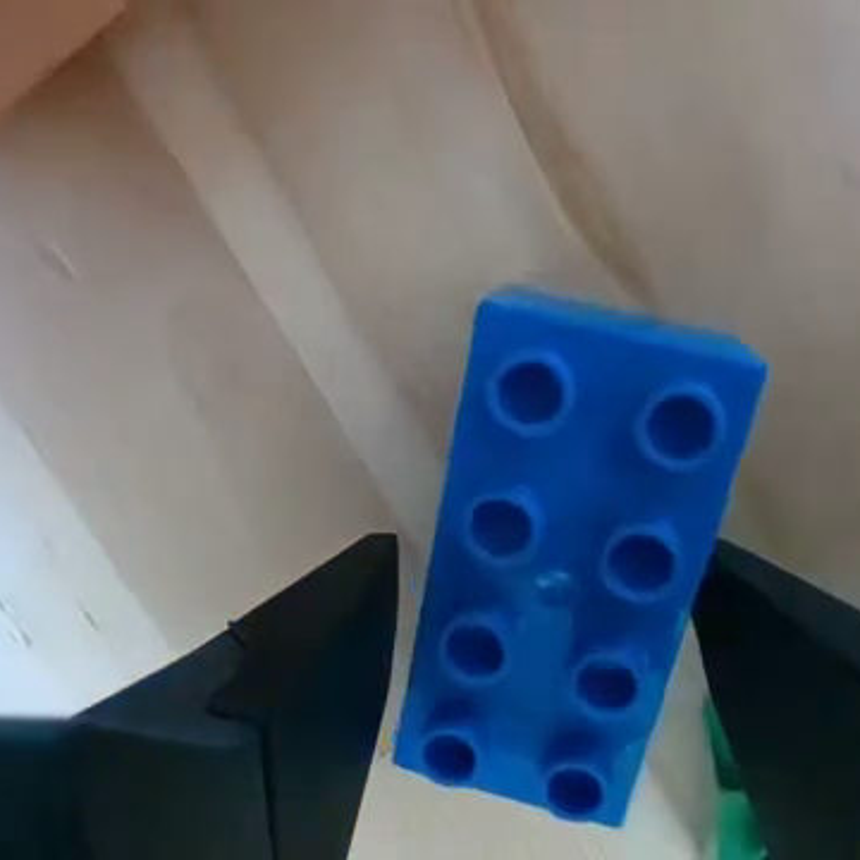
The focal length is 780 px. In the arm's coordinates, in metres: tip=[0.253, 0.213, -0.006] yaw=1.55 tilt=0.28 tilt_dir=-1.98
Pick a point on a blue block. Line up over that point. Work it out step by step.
Blue block: pixel (581, 555)
Spot straight below the gripper: (551, 572)
Offset right in the image ≈ 0.007 m
Offset up in the image ≈ 0.011 m
Image right, in the arm's axes = (cos(yaw), sin(yaw)) = (cos(1.55), sin(1.55)) = (0.021, 1.000)
Image up, in the arm's axes = (-sin(yaw), cos(yaw)) = (-1.000, 0.021)
Move = offset right * image right + offset up * image up = 0.007 * (0.021, 1.000) + 0.011 * (-1.000, 0.021) = (-0.011, 0.007) m
Target = tip + move = (0.253, 0.213) + (-0.011, 0.007) = (0.242, 0.220) m
Distance to move = sqrt((-0.011)^2 + 0.007^2) = 0.013 m
Lined up before moving (within 0.02 m)? 0.013 < 0.02, so yes
